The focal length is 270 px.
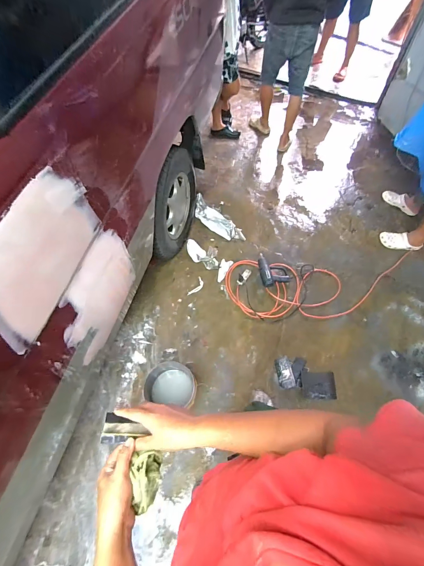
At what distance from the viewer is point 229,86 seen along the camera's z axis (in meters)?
1.982

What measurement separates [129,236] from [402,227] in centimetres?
192.2

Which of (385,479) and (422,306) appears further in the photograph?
(422,306)

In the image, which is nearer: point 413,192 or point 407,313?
point 407,313

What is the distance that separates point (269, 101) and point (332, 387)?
90.36 inches

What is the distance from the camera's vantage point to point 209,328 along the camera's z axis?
5.389 feet

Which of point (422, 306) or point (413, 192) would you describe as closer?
point (422, 306)

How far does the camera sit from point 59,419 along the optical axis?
931 millimetres

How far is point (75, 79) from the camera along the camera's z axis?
664 millimetres

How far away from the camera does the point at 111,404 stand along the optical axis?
1.461 meters

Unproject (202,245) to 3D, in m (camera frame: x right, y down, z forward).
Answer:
(-0.049, -0.251, 1.871)

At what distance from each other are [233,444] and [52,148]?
71.0 cm

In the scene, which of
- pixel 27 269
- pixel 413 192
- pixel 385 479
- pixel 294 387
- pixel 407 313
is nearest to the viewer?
pixel 385 479

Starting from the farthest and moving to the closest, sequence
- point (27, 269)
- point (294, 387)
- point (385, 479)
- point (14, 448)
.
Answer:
point (294, 387) > point (14, 448) > point (27, 269) > point (385, 479)

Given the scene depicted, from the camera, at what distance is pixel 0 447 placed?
2.315 ft

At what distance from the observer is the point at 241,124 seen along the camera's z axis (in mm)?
2586

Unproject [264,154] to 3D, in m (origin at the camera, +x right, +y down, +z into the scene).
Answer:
(0.520, -1.209, 2.579)

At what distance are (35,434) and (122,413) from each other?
0.478 meters

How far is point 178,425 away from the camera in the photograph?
19.41 inches

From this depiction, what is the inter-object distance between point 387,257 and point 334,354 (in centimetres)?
87.1

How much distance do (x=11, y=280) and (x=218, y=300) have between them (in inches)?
46.57

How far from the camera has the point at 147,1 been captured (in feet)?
2.698

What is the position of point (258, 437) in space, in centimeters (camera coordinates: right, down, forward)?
(7.7, 24.6, 42.9)
